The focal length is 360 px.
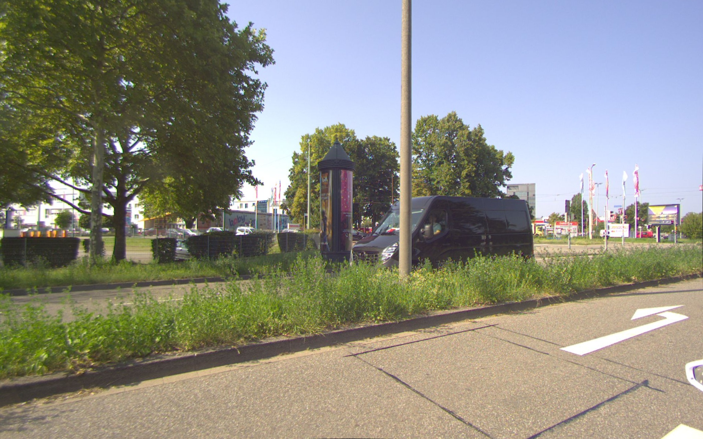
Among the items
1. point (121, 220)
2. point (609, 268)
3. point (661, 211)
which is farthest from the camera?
point (661, 211)

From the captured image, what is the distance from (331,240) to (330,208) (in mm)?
1303

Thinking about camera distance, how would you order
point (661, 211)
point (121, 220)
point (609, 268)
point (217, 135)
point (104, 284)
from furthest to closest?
point (661, 211)
point (121, 220)
point (217, 135)
point (104, 284)
point (609, 268)

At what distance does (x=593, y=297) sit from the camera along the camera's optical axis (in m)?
7.56

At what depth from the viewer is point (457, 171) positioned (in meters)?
63.0

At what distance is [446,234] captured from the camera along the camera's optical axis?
9131mm

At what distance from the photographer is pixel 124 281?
1003cm

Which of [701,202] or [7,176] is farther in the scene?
[701,202]

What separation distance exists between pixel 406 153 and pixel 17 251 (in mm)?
18506

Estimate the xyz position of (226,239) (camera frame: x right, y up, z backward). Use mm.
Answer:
(-7656, -973, -21591)

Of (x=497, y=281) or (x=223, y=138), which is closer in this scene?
(x=497, y=281)

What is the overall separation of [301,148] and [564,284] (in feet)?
237

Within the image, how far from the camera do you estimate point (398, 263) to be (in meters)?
6.24

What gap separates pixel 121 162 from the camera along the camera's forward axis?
58.8ft

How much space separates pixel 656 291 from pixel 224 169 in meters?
17.0

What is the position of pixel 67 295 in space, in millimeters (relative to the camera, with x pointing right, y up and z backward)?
(-6619, -1630, -8334)

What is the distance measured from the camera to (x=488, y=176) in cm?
6562

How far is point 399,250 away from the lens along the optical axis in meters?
6.21

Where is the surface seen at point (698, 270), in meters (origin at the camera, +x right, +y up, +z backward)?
(11.20, -1.51, -11.73)

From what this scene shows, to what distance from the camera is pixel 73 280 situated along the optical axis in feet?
31.4

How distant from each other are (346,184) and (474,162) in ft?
182

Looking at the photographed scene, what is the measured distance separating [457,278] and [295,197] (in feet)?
236

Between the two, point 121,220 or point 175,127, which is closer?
point 175,127
